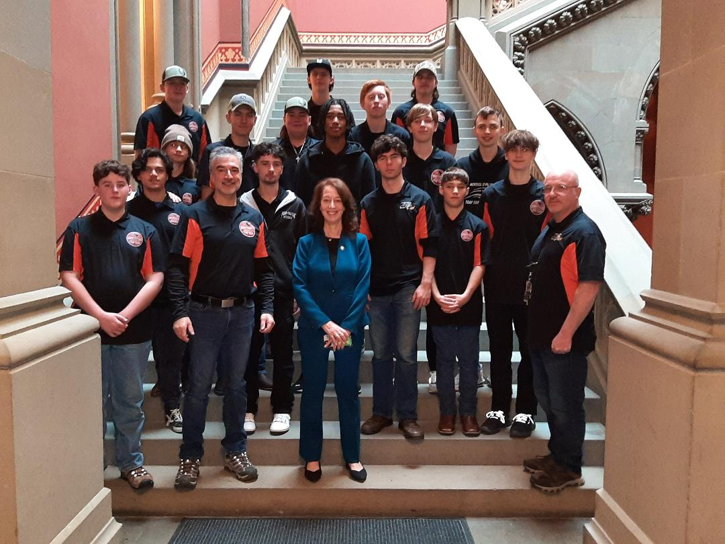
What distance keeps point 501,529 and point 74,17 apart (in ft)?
17.6

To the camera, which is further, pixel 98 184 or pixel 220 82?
pixel 220 82

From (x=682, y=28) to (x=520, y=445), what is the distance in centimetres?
256

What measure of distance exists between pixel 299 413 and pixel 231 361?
2.70 feet

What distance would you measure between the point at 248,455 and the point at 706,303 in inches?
110

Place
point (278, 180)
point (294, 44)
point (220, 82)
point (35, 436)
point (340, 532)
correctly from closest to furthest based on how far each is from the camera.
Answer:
point (35, 436), point (340, 532), point (278, 180), point (220, 82), point (294, 44)

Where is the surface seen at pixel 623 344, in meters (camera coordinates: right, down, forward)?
(1.19, 0.33, 2.88)

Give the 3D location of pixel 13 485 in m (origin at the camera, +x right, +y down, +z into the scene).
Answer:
(-1.28, 0.78, 2.31)

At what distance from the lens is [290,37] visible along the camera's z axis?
13.7 metres

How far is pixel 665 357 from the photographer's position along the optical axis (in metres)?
2.50

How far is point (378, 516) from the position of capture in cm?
370

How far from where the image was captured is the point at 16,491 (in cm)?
232

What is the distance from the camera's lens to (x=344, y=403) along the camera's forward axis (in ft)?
12.4

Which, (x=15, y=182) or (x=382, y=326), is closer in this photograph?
(x=15, y=182)

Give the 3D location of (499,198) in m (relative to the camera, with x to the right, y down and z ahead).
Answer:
(0.91, -0.48, 4.16)

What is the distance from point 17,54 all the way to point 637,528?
322 cm

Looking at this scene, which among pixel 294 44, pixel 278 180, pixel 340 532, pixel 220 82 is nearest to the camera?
pixel 340 532

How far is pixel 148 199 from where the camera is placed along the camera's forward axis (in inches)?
162

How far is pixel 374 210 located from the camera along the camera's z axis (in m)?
4.16

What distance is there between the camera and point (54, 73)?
17.0 feet

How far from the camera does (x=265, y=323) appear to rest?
371 cm

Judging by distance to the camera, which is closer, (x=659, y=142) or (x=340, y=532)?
(x=659, y=142)

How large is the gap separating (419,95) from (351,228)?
2114mm
